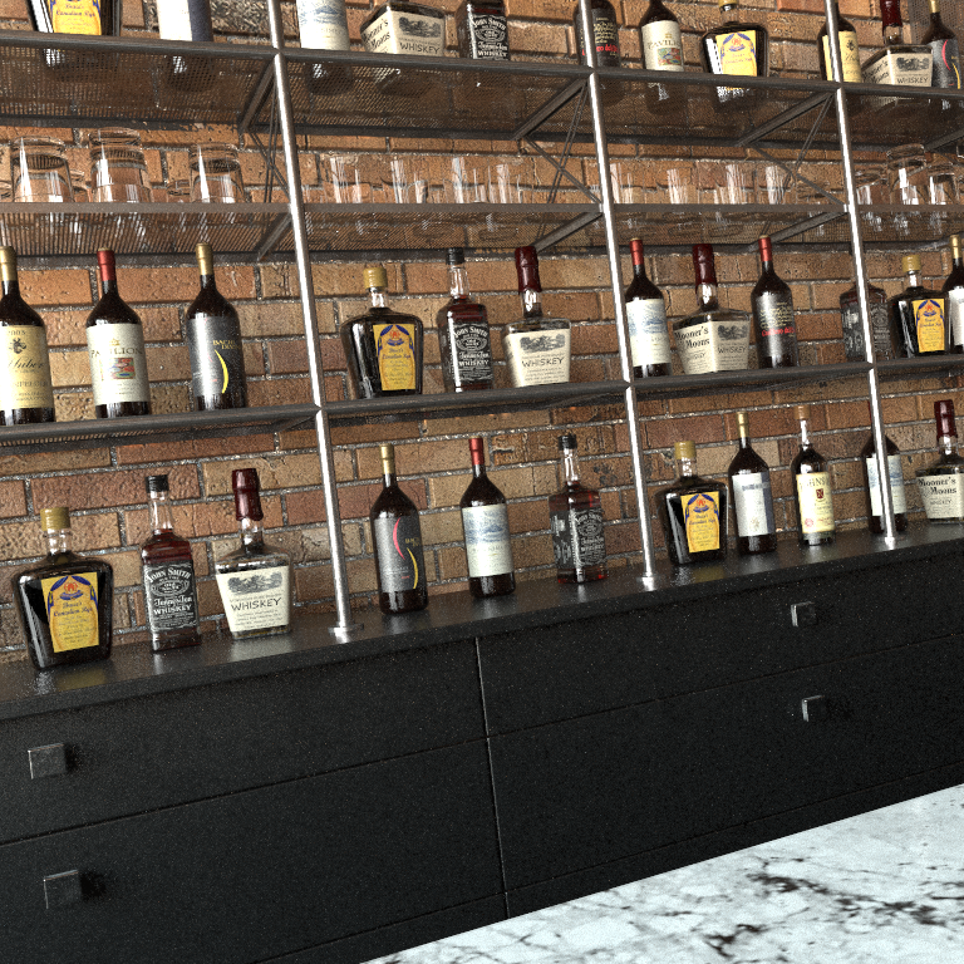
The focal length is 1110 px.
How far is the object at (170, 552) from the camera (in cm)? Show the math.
Edge pixels: (155, 475), (176, 647)
Real span ≈ 28.4 cm
Span in pixels = √((176 − 155)² + (647 − 475)²) = 173 px
Distance = focal length × real span / span in pixels = 1110 × 28.4 / 173 = 182.2 cm
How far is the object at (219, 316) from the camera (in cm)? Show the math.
Edge pixels: (203, 242), (221, 409)
Real span ≈ 28.3 cm
Span in pixels = √((221 − 203)² + (409 − 242)²) = 168 px
Distance = focal length × real span / span in pixels = 1110 × 28.3 / 168 = 187.0 cm
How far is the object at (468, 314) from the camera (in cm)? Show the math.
Edge pixels: (454, 247), (470, 390)
Real span ≈ 26.7 cm
Span in pixels = √((470 − 454)² + (390 − 247)²) = 144 px
Distance = focal length × real span / span in pixels = 1110 × 26.7 / 144 = 205.8 cm
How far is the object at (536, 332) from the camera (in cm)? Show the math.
Edge pixels: (533, 245), (533, 385)
Real span ≈ 26.5 cm
Span in pixels = 385 − 245 = 140 px
Distance = focal length × real span / span in pixels = 1110 × 26.5 / 140 = 210.1 cm
